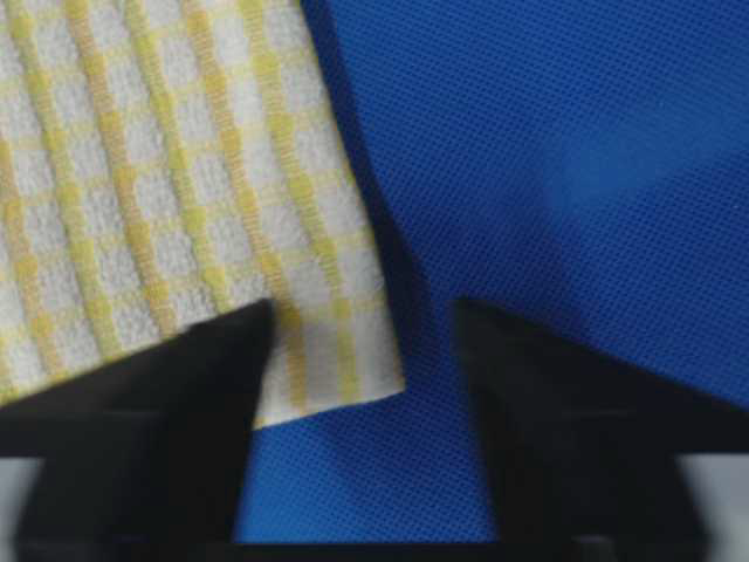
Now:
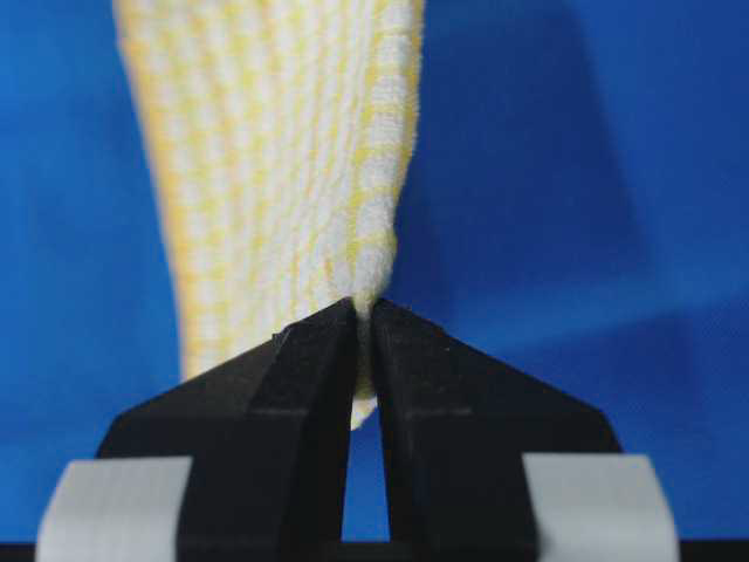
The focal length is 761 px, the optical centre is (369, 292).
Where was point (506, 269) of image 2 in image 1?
[474, 115]
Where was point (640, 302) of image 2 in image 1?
[693, 145]
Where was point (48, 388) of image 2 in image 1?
out of view
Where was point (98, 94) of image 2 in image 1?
out of view
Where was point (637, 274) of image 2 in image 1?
[686, 99]
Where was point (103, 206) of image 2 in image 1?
out of view
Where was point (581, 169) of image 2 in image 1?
out of view
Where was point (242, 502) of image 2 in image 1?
on the gripper
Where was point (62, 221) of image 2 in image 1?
out of view
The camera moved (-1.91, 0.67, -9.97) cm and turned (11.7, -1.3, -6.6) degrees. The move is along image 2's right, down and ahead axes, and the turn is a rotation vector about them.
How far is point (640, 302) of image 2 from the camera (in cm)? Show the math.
Same point in image 1: (693, 145)
Lens distortion: small
Without the rotation = (693, 145) rotated by (-11.7, 1.3, 6.6) degrees = (715, 340)
Parallax in x = 715 - 640 = 75 px
Pixels from centre = 715 - 369 = 346 px
Depth = (focal length * move right - pixels from centre * move ahead) / parallax = (761 * (-1.91) - 346 * (-9.97)) / 75 = (-1453.51 - (-3449.62)) / 75 = 1996.11 / 75 = 26.6 cm
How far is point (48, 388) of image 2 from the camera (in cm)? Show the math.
Same point in image 1: out of view, so can't triangulate
Estimated depth ~ 28.4 cm
